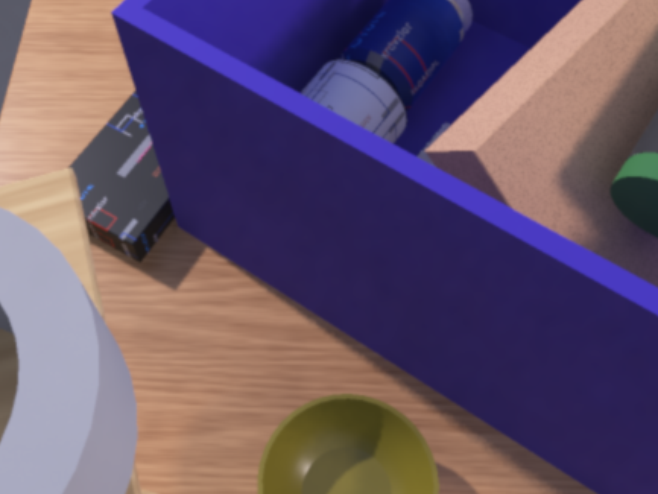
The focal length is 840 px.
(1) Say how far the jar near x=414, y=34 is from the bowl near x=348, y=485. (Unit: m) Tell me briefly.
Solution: 0.315 metres
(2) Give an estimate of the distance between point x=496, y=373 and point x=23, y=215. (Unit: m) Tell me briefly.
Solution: Somewhere around 0.284 metres.
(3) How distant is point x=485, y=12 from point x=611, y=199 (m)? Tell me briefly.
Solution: Approximately 0.277 metres.
